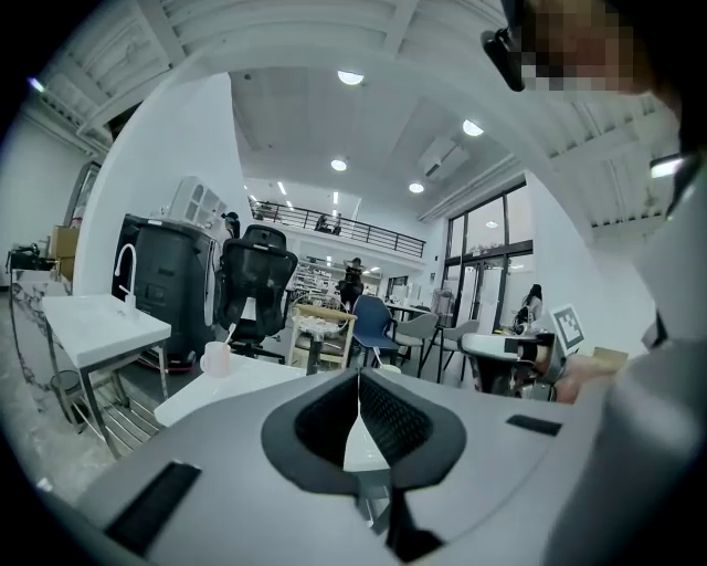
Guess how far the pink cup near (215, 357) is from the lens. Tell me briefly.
About 0.41m from the camera.

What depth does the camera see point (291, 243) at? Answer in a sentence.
It's about 6.07m away.

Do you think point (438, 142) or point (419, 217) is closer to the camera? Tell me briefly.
Going with point (438, 142).

